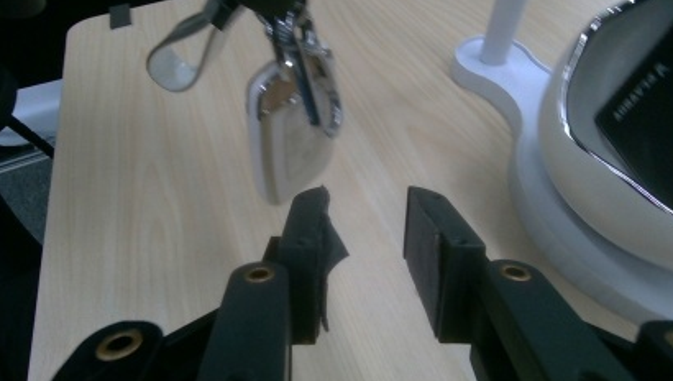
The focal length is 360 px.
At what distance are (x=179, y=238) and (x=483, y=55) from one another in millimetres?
245

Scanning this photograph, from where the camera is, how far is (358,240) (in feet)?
0.649

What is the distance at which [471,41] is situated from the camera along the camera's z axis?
28.5cm

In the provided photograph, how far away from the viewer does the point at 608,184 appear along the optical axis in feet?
0.439

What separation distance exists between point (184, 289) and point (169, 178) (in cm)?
8.1

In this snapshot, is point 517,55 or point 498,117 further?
point 517,55

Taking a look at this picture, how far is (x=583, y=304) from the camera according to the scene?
0.170 m

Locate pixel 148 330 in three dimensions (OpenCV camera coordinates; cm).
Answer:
(-3.2, 2.4, 6.0)

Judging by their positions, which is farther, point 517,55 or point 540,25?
point 540,25

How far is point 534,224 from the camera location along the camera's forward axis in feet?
0.621

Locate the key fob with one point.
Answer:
(289, 150)

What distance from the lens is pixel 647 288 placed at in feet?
0.524

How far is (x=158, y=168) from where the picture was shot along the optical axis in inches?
9.31

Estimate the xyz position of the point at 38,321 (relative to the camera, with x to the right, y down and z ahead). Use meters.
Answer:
(-0.152, 0.066, 0.179)

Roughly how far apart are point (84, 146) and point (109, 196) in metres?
0.056

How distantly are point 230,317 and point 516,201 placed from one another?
0.624 feet

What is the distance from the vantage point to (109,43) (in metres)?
0.329

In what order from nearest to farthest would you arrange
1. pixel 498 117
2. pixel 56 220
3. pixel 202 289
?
pixel 202 289, pixel 56 220, pixel 498 117
